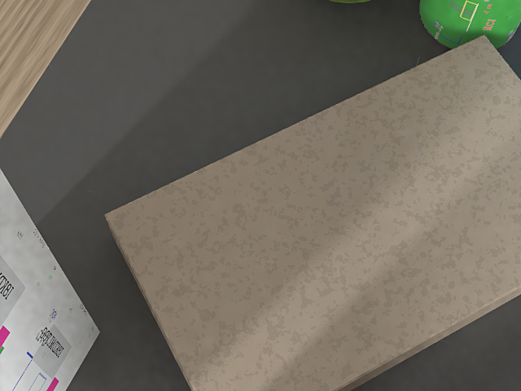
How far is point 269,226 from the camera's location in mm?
356

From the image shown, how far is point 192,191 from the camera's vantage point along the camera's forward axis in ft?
1.189

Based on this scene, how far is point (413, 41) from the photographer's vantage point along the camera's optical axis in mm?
431

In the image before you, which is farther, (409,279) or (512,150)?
(512,150)

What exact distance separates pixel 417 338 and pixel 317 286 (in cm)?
4.6

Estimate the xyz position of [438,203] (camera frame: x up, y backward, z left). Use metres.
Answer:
(-0.003, -0.363, -0.079)

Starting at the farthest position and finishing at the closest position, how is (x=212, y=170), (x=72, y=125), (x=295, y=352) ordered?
(x=72, y=125) → (x=212, y=170) → (x=295, y=352)

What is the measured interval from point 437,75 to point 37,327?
0.221 meters

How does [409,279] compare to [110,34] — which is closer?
[409,279]

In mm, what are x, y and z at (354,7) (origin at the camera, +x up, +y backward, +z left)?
(101, -439, -51)

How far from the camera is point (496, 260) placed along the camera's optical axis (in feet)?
1.155

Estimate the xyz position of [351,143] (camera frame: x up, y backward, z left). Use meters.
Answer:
(0.024, -0.374, -0.042)

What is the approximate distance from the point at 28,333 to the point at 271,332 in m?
0.102

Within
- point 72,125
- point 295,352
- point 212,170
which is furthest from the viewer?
point 72,125

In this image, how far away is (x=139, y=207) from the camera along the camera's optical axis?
1.176 ft

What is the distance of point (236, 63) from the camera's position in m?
0.422

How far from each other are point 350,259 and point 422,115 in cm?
8.1

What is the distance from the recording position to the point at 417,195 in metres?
0.364

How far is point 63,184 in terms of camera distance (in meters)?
0.392

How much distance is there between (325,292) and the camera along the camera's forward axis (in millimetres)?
344

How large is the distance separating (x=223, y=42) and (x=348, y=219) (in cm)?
12.8

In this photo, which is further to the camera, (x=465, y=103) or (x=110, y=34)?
(x=110, y=34)

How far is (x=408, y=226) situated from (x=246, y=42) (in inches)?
5.44
